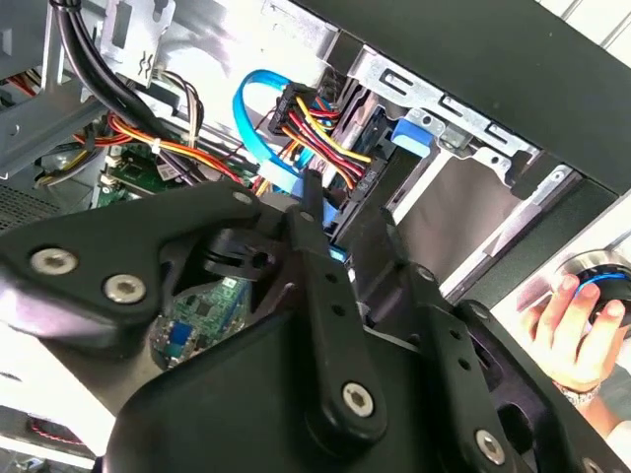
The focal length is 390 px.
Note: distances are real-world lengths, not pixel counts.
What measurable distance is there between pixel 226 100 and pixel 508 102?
0.236 meters

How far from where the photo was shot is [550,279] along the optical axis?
406 mm

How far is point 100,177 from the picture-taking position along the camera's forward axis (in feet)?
1.174

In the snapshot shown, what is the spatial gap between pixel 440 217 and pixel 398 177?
11.0 centimetres

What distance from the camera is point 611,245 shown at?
37.9cm

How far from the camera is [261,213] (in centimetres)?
11.1

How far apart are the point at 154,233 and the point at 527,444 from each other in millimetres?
97

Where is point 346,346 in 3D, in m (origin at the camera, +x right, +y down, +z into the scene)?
(0.006, 0.021, 0.074)

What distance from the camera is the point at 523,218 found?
0.563 ft

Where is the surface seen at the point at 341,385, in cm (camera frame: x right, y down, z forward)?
(0.5, 2.5, 6.5)

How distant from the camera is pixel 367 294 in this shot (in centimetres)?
13.0

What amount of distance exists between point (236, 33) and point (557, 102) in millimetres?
232

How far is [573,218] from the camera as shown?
0.535ft

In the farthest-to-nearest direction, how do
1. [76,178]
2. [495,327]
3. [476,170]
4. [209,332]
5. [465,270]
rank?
[209,332] → [76,178] → [476,170] → [465,270] → [495,327]

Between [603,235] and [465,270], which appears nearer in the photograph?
[465,270]

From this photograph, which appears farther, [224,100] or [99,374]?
[224,100]

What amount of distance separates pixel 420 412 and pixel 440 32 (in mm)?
115

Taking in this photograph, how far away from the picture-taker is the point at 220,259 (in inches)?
4.10

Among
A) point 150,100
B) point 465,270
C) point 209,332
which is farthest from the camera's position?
point 209,332

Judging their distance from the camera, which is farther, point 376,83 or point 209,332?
point 209,332

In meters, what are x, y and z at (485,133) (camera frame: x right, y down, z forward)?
(0.066, -0.039, 0.150)

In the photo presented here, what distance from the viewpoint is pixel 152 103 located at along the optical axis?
12.37 inches

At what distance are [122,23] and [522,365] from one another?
270mm
